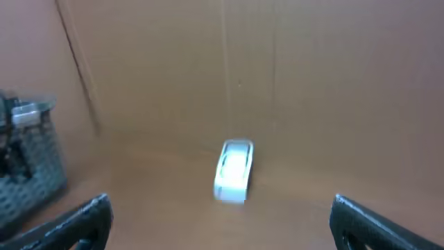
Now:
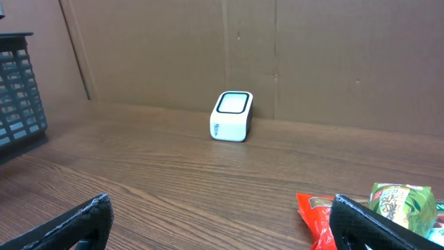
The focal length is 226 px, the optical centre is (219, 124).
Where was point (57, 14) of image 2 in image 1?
[69, 60]
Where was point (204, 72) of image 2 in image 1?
[208, 125]
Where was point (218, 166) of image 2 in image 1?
[222, 234]
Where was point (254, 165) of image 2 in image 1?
[254, 235]
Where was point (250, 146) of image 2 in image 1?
[250, 209]
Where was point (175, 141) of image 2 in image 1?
[183, 199]
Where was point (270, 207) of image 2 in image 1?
out of view
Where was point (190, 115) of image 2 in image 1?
[195, 163]
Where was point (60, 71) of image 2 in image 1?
[72, 110]
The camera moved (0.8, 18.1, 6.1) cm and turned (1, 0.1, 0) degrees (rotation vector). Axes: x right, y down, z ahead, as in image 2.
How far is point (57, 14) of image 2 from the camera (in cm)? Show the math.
Match in image 1: (69, 60)
Lens distortion: small
Without the rotation = (69, 60) rotated by (-1, -0.1, 0) degrees = (69, 64)
Parallax in y = 64 - 14 = 50 px
Pixels from centre = 64 - 124 = -60 px
Depth = (focal length · move down - pixels from centre · move ahead) / parallax = (226 · 18.1 - (-60) · 6.1) / 50 = (4090.6 - (-366)) / 50 = 4456.6 / 50 = 89.1 cm
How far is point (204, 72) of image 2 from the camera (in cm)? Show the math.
Match in image 1: (208, 125)
Lens distortion: small
Without the rotation = (208, 125) rotated by (-1, -0.1, 0) degrees = (208, 129)
Parallax in y = 129 - 72 = 57 px
Pixels from centre = 129 - 124 = 5 px
Depth = (focal length · move down - pixels from centre · move ahead) / parallax = (226 · 18.1 - 5 · 6.1) / 57 = (4090.6 - 30.5) / 57 = 4060.1 / 57 = 71.2 cm
